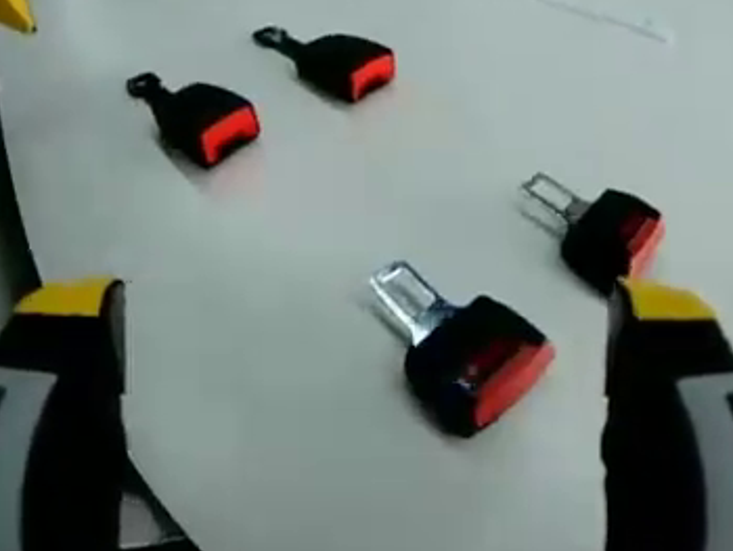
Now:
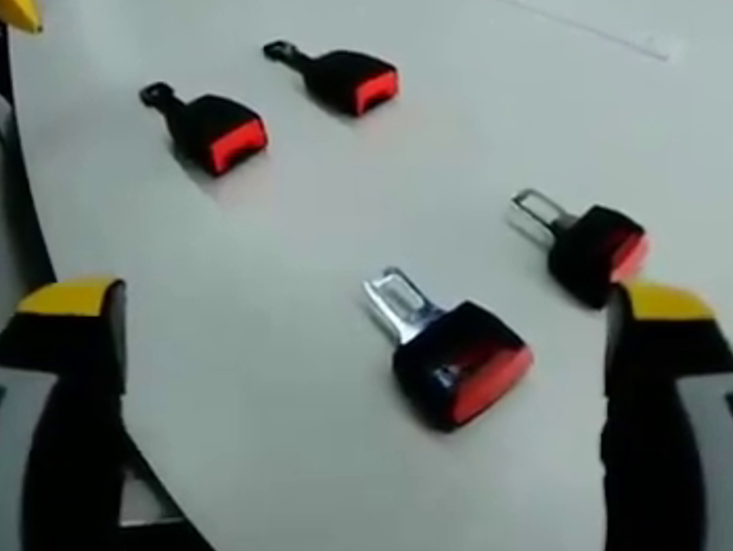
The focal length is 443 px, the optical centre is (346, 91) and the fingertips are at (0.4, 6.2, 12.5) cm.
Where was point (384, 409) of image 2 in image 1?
[394, 412]
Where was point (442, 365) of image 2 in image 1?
[459, 365]
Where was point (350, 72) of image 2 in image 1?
[345, 56]
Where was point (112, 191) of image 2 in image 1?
[99, 186]
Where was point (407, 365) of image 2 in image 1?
[420, 366]
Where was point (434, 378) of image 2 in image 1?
[451, 379]
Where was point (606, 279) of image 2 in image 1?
[624, 268]
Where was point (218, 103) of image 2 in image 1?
[208, 92]
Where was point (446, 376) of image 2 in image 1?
[464, 377]
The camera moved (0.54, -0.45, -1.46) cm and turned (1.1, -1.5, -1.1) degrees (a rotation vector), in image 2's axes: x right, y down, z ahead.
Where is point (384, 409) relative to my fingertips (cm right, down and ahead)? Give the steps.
Match in image 1: (394, 412)
Lens distortion: significant, but it mostly cancels in the depth
Without the rotation = (394, 412) rotated by (-1.1, 1.5, 1.1) degrees = (400, 427)
Shift in y = 427 - 409 = 18 px
Pixels from centre = 427 - 91 = 336 px
Depth = (focal length · move down - pixels from centre · move ahead) / shift = (443 · (-0.45) - 336 · (-1.46)) / 18 = (-199.35 - (-490.56)) / 18 = 291.21 / 18 = 16.2 cm
Right of the camera ≈ 1.7 cm
Down from the camera ≈ 14.4 cm
Offset = (right, down, depth) - fingertips = (1.7, 14.4, 16.2) - (0.4, 6.2, 12.5) = (1.3, 8.2, 3.7) cm
Between the fingers? no
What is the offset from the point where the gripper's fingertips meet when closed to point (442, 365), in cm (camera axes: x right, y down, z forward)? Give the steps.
Match in image 1: (459, 365)
Lens distortion: too large to triangulate
Estimated depth ≈ 15.3 cm
Right of the camera ≈ 3.9 cm
Down from the camera ≈ 11.2 cm
Offset = (right, down, depth) - fingertips = (3.9, 11.2, 15.3) - (0.4, 6.2, 12.5) = (3.5, 5.0, 2.8) cm
Between the fingers? no
